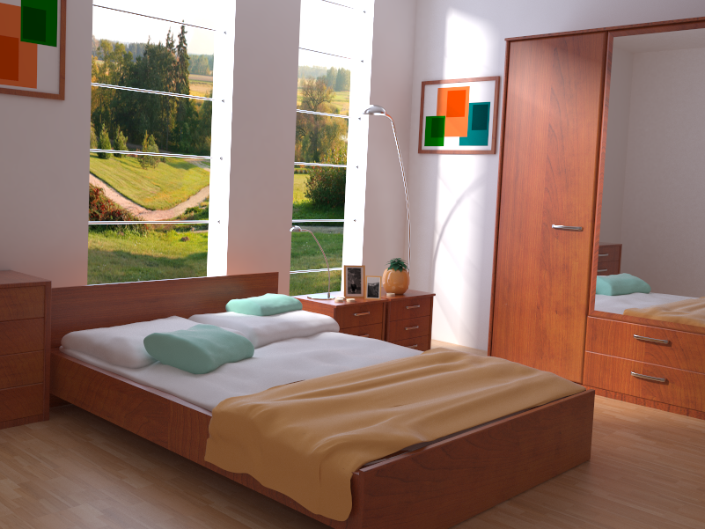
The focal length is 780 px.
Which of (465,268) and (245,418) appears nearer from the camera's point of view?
(245,418)

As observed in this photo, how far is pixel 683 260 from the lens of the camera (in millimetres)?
3985

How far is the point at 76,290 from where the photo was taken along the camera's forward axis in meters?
3.63

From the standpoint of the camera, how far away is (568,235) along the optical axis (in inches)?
173

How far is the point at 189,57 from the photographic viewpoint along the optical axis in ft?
21.4

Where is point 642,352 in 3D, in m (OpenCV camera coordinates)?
(1.52, 0.46, 4.16)

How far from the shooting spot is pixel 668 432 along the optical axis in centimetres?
373

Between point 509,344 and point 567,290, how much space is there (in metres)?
0.51

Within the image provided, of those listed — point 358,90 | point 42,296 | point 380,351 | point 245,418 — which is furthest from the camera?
point 358,90

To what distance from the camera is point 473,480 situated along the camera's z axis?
2643 millimetres

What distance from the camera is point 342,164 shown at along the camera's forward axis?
734cm

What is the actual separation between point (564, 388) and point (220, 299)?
1930mm

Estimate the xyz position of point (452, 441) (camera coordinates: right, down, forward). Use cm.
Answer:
(32, 57, 253)

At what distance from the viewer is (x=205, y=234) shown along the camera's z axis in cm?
679

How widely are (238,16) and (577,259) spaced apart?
2.37 meters

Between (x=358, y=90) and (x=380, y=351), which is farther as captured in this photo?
(x=358, y=90)

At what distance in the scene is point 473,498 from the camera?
2658 mm

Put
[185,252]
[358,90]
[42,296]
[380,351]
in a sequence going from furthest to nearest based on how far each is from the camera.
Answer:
[185,252] → [358,90] → [380,351] → [42,296]

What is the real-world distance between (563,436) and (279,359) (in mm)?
1209

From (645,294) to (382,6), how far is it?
2642mm

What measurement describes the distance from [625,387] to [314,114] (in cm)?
400

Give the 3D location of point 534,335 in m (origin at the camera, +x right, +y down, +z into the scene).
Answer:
(1.06, 0.41, 4.58)

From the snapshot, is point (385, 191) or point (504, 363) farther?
point (385, 191)
